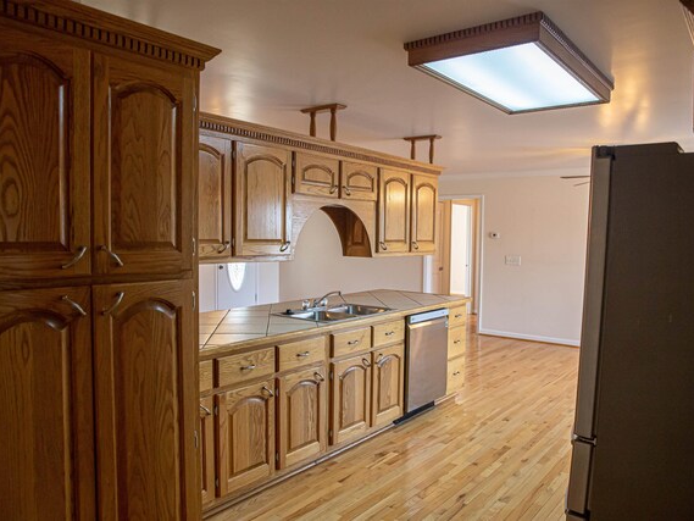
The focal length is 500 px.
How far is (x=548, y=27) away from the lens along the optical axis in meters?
2.01

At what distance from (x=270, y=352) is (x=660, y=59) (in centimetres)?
254

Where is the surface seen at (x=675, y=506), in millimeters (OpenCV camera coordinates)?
(811, 609, 1199)

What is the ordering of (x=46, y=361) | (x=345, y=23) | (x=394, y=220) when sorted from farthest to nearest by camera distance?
(x=394, y=220)
(x=345, y=23)
(x=46, y=361)

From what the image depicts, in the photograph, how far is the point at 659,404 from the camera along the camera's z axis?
1213 mm

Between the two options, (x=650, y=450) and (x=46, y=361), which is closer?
(x=650, y=450)

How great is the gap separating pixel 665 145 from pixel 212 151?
2220 millimetres

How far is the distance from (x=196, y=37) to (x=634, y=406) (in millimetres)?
2265

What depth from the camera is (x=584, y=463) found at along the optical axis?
4.36ft

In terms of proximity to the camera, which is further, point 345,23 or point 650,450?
point 345,23

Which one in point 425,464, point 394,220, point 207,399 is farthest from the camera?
point 394,220

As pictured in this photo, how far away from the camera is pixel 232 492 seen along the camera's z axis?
270cm

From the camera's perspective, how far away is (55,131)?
150 centimetres

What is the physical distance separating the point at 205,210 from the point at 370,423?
76.0 inches

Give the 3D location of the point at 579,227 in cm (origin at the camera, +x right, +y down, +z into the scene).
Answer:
(309, -44, 647)

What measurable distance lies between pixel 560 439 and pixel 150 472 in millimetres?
3003

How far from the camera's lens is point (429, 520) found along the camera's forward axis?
8.60 ft

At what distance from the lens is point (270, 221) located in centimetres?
312

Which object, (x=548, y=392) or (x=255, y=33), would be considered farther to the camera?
(x=548, y=392)

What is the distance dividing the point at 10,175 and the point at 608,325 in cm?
168

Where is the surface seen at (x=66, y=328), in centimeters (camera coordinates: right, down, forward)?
(-86, 21, 156)

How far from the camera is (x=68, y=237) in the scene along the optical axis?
5.06 feet

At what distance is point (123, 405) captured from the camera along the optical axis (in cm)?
171
